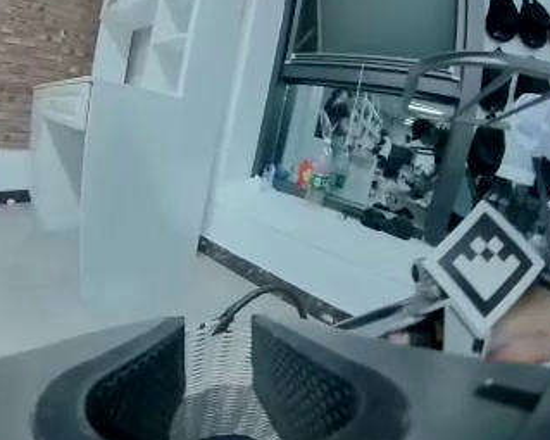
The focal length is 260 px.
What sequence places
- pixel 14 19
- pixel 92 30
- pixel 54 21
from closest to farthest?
1. pixel 14 19
2. pixel 54 21
3. pixel 92 30

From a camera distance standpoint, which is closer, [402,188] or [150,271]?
[150,271]

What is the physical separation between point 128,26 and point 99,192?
51.72 inches

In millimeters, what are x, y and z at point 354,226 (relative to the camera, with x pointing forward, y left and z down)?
(1160, -349, 33)

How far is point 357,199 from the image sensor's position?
1.44m

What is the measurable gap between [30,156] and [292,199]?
1.59 meters

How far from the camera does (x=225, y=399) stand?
0.38m

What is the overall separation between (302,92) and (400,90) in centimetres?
59.6

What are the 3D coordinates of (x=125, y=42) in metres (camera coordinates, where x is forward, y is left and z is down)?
(1.283, 0.956, -1.178)

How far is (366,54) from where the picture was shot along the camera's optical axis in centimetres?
127.8

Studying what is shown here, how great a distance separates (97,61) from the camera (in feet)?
3.90

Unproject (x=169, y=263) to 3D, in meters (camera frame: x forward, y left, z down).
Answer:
(1.116, 0.469, 0.206)

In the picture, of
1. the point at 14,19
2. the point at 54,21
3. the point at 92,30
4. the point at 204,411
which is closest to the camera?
the point at 204,411

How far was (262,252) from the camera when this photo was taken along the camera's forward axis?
116.4 centimetres

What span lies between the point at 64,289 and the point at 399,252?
1.30m

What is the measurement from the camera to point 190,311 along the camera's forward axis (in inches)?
37.27

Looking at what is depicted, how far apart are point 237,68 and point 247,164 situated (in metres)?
0.50

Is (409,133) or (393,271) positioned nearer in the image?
(393,271)

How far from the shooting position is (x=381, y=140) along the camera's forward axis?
1.31 meters

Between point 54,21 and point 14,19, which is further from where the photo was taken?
point 54,21

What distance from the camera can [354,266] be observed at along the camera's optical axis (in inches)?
38.92

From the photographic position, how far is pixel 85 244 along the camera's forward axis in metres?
0.72

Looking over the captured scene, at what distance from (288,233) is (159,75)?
0.90 m
